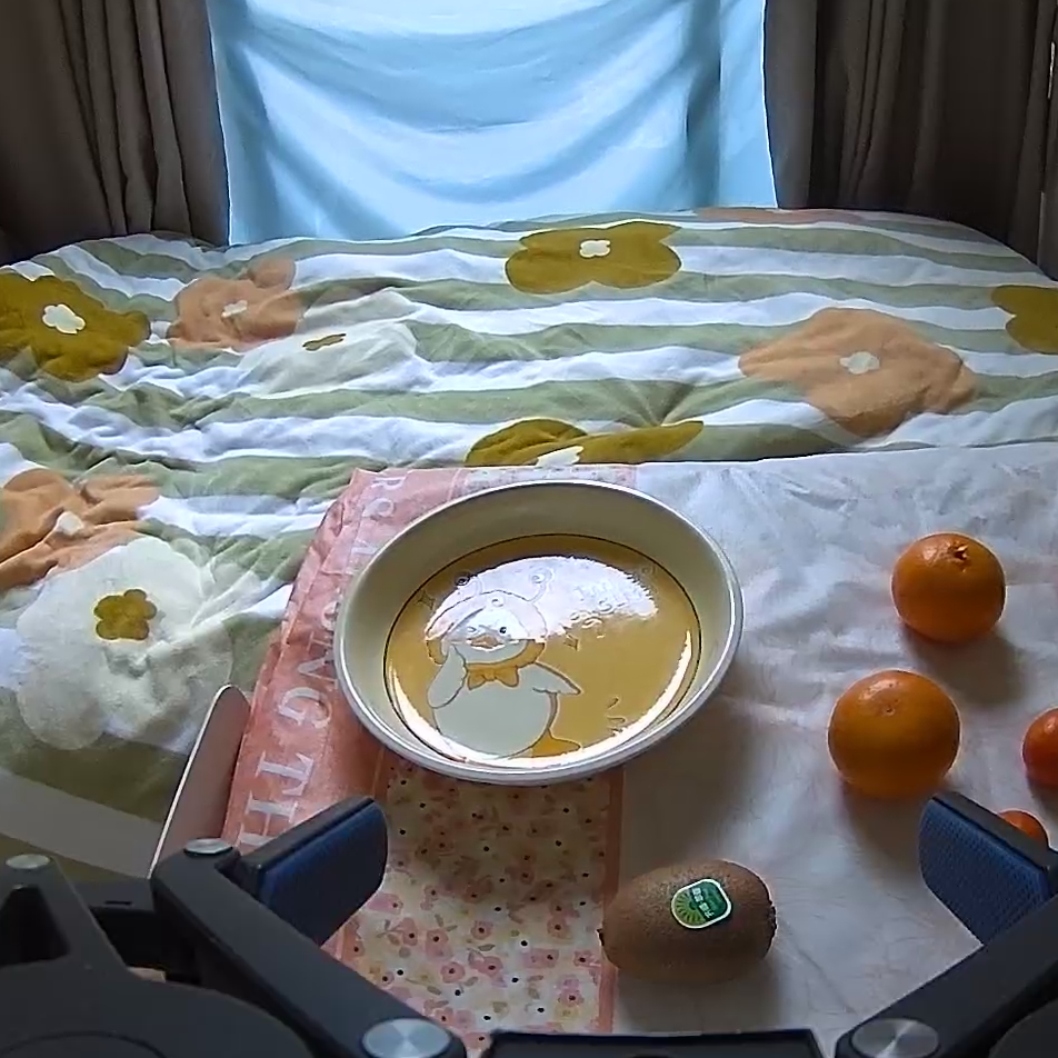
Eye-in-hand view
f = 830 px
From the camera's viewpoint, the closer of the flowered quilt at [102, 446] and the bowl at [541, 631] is the bowl.
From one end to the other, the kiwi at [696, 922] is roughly 0.066 metres.
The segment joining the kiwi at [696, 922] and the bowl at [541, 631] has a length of 0.186 metres.
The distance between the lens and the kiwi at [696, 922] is 0.283 metres.
